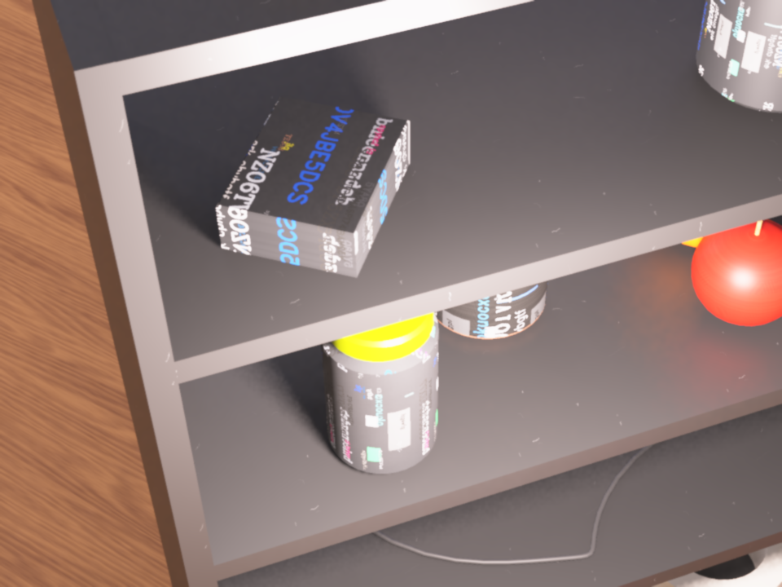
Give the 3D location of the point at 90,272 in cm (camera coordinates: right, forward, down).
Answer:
(-28.9, 136.0, -2.0)

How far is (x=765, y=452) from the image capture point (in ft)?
3.216

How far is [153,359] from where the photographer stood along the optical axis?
2.005ft

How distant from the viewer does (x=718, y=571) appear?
110.3cm

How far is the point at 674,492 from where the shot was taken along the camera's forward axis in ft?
3.146

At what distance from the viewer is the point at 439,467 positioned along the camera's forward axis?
776 mm

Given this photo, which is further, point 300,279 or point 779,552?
point 779,552

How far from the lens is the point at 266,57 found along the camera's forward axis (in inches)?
20.51

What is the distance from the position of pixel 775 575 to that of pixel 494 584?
256 mm

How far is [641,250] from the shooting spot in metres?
0.677

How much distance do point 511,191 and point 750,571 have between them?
54.0cm

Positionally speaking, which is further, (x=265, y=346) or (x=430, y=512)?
(x=430, y=512)

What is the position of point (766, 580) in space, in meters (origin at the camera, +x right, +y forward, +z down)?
(0.277, 1.042, 0.211)

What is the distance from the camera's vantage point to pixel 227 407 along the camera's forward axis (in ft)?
2.650

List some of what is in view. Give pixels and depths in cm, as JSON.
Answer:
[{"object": "box", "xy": [315, 186], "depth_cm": 65.2}]

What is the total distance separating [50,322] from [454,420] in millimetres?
629

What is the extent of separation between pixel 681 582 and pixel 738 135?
440 mm

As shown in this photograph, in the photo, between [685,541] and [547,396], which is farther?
[685,541]
